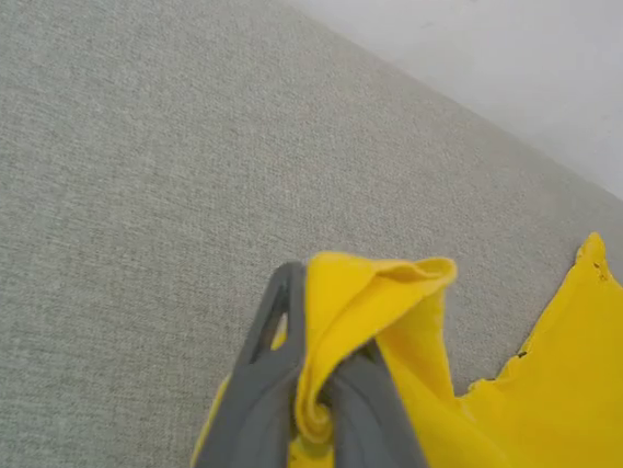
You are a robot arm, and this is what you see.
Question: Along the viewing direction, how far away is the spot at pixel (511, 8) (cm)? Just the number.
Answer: 52.8

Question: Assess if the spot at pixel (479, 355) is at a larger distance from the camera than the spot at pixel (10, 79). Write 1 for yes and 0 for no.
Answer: 1

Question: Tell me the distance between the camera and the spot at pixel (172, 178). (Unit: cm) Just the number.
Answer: 23.0

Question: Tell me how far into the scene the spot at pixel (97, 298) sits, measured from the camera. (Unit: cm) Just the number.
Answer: 19.0

